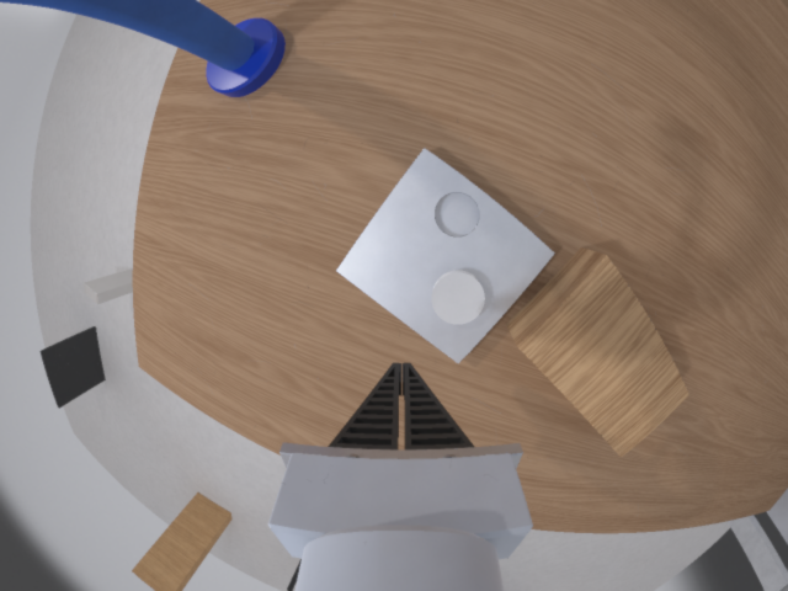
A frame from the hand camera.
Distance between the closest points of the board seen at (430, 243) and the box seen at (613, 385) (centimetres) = 1.4
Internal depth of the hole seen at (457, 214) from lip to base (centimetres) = 0.7
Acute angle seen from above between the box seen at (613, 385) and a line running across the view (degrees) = 41
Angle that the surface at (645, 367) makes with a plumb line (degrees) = 90
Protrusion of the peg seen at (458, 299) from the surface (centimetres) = 1.1
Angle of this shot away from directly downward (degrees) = 18
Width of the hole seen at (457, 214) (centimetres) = 3.4
